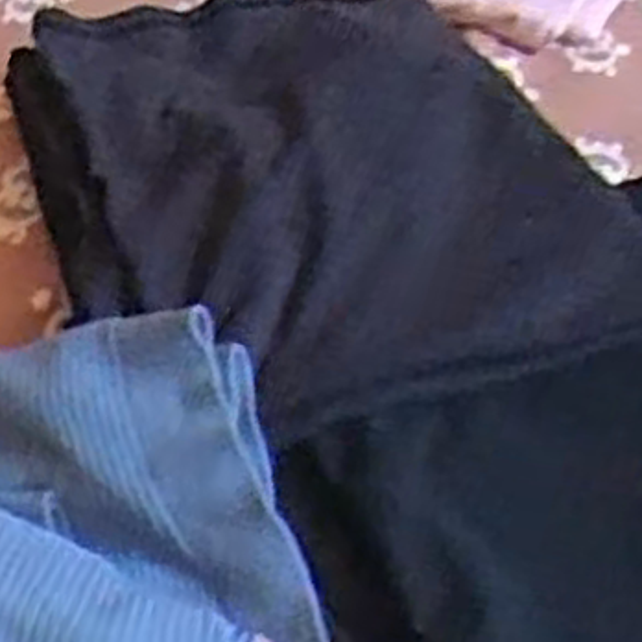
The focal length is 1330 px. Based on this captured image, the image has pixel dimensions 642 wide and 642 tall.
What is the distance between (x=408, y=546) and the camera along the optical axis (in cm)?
48.4

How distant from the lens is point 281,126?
2.127ft

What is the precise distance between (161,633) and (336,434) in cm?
10.7

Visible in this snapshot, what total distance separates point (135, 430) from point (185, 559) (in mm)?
51

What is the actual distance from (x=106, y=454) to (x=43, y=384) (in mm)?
38

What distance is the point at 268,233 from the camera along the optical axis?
571 millimetres

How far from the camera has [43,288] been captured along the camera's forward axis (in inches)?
24.99

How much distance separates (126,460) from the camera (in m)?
0.501

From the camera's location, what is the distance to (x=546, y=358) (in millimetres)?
537

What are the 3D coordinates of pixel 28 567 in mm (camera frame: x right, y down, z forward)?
(-104, 88, 472)

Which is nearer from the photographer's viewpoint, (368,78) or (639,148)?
(368,78)

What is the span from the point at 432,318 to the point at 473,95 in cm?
17.5

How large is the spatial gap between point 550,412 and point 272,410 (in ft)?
0.353

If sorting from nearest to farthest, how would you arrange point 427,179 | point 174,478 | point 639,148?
point 174,478, point 427,179, point 639,148

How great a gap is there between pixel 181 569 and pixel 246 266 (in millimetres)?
132

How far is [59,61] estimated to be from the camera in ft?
2.203

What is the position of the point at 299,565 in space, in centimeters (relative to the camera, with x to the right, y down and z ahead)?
(-0.8, 8.8, 48.7)

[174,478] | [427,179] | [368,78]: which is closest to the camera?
[174,478]

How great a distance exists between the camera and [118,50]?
2.306ft

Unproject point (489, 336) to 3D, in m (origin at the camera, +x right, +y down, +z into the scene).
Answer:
(0.067, 0.006, 0.539)

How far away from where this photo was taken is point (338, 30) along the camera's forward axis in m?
0.729

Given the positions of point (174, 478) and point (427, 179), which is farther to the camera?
point (427, 179)
